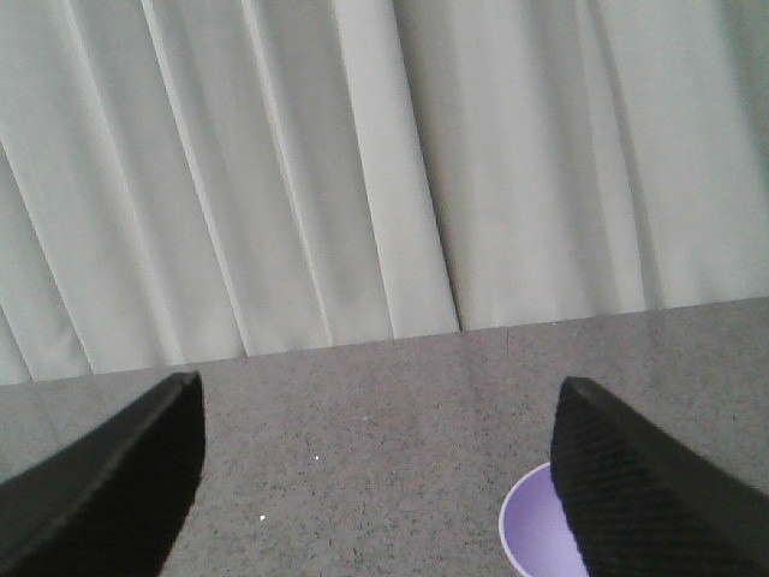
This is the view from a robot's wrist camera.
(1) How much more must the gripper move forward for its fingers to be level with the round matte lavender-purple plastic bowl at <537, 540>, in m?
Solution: 0.209 meters
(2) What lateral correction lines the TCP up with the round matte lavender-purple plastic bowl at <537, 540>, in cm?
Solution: right by 10.7 centimeters
